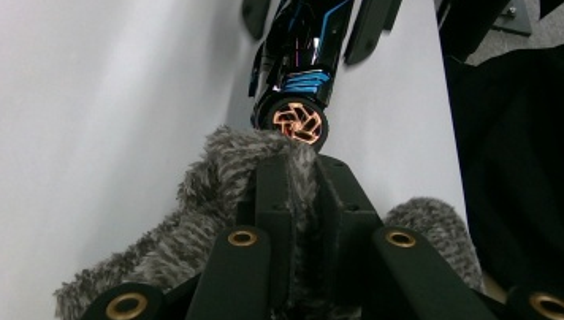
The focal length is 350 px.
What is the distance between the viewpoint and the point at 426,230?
10.5 cm

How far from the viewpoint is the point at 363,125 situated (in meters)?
0.20

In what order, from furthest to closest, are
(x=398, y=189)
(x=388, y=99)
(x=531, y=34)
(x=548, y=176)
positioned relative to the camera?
1. (x=531, y=34)
2. (x=548, y=176)
3. (x=388, y=99)
4. (x=398, y=189)

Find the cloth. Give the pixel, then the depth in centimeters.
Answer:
(187, 214), 9.5 centimeters

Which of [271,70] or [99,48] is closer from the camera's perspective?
[271,70]

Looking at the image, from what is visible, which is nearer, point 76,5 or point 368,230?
point 368,230

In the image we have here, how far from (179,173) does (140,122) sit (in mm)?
36

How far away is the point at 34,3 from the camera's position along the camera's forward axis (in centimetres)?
19.7

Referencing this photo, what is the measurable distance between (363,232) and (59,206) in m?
0.15

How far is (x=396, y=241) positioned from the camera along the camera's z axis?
2.84 inches

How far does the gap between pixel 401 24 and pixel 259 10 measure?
0.14 metres

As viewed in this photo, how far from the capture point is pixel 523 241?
10.25 inches

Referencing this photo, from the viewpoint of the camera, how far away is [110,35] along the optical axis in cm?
19.7

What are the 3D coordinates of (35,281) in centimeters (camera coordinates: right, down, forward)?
(-10.6, 5.2, 14.3)

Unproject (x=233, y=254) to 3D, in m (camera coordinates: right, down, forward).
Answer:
(-0.009, 0.018, 0.064)

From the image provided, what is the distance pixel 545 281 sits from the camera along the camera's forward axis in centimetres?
24.9

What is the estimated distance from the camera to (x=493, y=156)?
0.924ft

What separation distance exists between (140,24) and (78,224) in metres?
0.12
